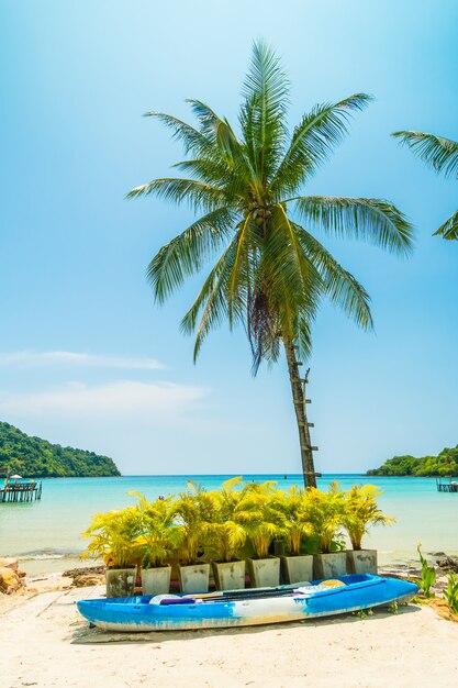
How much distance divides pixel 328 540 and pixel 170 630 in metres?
2.94

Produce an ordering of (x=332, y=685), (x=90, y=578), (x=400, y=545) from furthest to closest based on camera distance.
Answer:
(x=400, y=545)
(x=90, y=578)
(x=332, y=685)

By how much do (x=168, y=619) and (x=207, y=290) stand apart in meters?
7.78

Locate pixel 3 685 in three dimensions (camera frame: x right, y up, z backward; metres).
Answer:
(-1.96, -2.96, -4.37)

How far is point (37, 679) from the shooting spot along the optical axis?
4488 millimetres

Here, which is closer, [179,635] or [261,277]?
[179,635]

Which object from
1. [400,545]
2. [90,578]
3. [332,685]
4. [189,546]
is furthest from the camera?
[400,545]

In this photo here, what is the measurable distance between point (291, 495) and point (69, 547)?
14624 mm

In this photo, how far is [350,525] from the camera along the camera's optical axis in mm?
7785

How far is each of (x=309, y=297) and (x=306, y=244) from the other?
1.93m

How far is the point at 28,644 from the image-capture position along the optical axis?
5648mm

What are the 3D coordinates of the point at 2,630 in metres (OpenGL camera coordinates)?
(-2.78, -3.52, -6.20)

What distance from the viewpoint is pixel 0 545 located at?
20.1 meters

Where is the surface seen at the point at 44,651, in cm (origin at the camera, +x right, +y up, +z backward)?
(-197, -327, -536)

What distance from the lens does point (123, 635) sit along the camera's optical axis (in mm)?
5676

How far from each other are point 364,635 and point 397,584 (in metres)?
1.38

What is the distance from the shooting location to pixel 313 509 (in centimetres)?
759

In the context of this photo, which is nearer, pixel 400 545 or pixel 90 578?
pixel 90 578

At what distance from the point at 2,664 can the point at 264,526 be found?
3471 mm

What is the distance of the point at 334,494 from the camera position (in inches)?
320

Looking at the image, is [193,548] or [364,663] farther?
[193,548]

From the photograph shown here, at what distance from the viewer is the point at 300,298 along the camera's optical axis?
9.67 meters

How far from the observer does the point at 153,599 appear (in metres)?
6.10
